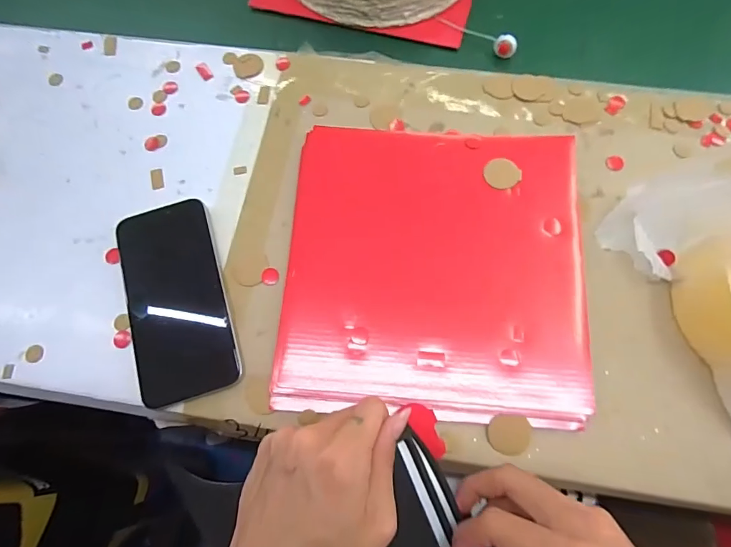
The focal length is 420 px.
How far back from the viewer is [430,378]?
0.978 feet

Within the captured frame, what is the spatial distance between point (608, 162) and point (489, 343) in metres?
0.190

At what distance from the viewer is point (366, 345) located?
30.7cm

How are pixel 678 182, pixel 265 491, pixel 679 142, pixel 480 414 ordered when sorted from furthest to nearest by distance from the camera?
pixel 679 142 > pixel 678 182 > pixel 480 414 > pixel 265 491

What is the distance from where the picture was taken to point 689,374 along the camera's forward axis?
0.986 ft

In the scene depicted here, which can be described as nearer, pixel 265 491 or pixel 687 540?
pixel 265 491

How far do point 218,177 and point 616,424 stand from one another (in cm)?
37.2

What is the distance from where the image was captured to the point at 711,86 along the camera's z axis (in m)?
0.623

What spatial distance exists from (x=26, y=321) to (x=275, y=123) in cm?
26.5

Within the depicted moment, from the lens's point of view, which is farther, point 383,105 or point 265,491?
point 383,105

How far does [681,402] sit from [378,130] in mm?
316

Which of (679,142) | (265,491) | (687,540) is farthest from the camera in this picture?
(687,540)

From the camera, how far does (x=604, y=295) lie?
0.323 m

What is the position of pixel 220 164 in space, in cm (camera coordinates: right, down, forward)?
(-13.0, -9.8, 37.2)

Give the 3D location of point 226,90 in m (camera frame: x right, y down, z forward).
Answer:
(-0.132, -0.174, 0.395)

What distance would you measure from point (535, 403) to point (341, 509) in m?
0.160

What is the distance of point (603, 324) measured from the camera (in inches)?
12.46

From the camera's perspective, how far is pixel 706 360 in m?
0.300

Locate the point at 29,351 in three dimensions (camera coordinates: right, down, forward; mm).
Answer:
(-264, 61, 327)

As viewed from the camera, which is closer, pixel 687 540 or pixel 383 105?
pixel 383 105

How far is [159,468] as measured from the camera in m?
0.650

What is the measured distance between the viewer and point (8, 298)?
1.123ft

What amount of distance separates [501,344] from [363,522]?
0.158 m
